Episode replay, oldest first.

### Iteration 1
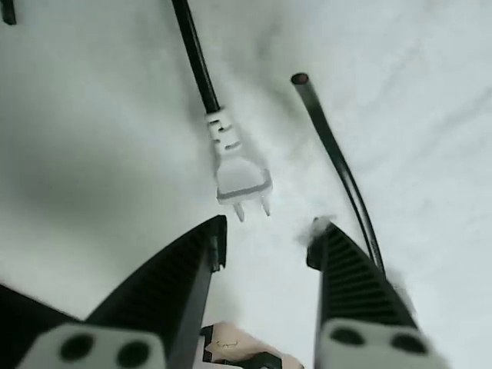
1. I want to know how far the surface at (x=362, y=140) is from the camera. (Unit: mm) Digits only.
140

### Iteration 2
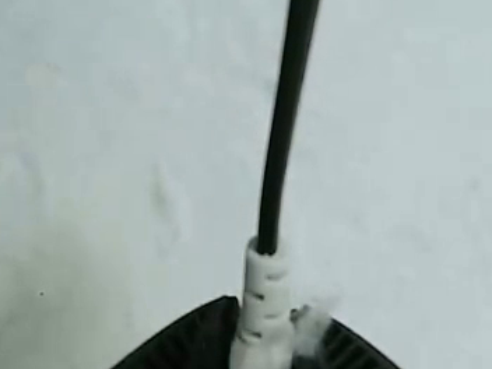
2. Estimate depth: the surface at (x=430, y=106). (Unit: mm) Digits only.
239
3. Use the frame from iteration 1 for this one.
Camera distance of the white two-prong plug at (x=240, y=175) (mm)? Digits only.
150
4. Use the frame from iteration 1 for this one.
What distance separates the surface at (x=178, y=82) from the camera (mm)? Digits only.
130
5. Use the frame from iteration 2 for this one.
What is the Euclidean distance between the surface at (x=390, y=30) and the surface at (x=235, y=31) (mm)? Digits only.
60
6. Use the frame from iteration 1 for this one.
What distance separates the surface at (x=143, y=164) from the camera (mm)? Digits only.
149
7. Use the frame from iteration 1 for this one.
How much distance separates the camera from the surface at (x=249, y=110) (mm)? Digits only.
135
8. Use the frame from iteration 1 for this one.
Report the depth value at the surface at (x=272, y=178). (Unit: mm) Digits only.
151
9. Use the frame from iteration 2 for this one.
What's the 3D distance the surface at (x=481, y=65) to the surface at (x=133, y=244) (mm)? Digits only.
148
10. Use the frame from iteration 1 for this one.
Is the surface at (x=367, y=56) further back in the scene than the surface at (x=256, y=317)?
no
